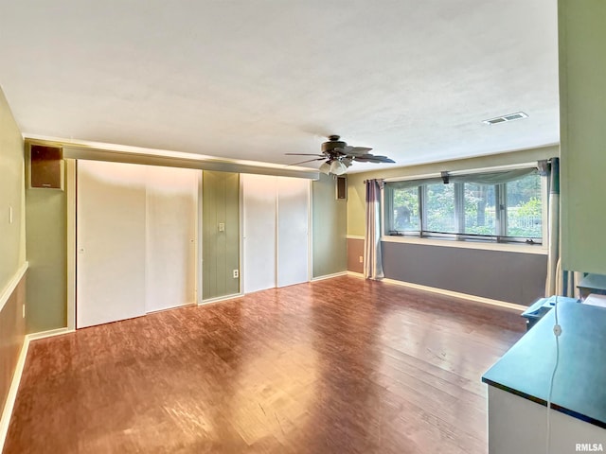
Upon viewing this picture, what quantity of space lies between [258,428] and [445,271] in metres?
4.10

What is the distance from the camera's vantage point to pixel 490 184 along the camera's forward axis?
4.48 metres

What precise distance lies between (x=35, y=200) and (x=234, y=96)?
2892mm

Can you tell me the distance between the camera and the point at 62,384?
2.51 metres

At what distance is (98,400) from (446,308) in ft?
13.6

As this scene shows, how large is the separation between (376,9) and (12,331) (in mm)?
3447

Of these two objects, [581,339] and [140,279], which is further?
[140,279]

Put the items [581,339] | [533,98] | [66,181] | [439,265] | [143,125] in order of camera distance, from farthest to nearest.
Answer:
1. [439,265]
2. [66,181]
3. [143,125]
4. [533,98]
5. [581,339]

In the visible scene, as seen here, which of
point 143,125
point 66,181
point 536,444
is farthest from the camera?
point 66,181

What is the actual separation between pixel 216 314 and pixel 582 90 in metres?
4.20

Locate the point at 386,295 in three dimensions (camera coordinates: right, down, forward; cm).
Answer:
(138, 113, 496)

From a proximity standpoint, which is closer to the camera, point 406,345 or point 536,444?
point 536,444

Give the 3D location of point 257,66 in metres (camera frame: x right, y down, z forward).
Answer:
(-0.27, -0.93, 1.75)

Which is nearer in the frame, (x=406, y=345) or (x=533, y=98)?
(x=533, y=98)

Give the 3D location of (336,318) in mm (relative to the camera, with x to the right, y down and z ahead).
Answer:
(444, 1206, 3961)

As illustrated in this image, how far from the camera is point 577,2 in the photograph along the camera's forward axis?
88cm

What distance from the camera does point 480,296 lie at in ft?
15.1

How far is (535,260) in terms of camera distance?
4074mm

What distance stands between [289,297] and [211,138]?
2805 millimetres

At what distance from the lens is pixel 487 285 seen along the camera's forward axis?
453 cm

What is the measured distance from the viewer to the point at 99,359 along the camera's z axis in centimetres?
292

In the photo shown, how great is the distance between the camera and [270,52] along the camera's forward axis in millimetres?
1596

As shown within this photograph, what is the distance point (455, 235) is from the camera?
5000 mm
